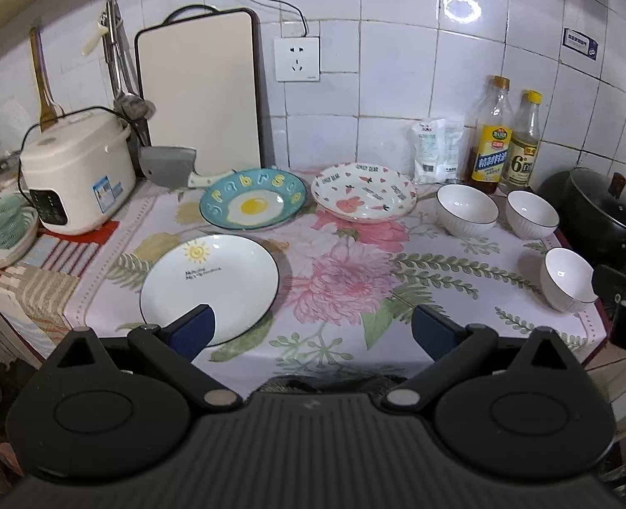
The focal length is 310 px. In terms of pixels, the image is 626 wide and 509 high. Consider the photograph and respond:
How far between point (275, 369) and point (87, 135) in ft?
1.772

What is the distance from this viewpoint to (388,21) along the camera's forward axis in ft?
1.502

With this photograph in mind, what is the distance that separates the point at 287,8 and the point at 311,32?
70 millimetres

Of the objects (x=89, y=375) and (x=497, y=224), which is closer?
(x=89, y=375)

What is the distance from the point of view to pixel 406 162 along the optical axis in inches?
26.40

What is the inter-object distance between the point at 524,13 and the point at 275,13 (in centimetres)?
51.8

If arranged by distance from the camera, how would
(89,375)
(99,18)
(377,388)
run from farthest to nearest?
1. (99,18)
2. (377,388)
3. (89,375)

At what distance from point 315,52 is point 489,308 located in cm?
54.9

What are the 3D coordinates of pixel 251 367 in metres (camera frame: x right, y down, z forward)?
(-0.080, 0.150, 0.389)

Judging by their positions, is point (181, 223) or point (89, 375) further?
point (181, 223)

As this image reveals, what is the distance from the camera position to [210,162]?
0.645 meters

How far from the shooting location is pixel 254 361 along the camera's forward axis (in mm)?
383

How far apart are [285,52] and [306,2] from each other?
0.112m

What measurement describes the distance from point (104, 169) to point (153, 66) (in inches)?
9.62

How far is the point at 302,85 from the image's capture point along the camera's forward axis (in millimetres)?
569

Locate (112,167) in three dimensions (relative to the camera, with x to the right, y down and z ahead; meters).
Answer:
(-0.425, -0.178, 0.542)

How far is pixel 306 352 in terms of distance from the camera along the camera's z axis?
1.238 ft

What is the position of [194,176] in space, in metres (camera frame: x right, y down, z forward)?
(-0.265, -0.172, 0.647)

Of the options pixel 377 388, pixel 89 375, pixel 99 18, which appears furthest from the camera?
pixel 99 18

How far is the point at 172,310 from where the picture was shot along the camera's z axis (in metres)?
0.421

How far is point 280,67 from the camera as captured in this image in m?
0.538

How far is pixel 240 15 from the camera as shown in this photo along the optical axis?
0.452 meters

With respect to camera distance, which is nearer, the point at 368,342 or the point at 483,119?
the point at 368,342
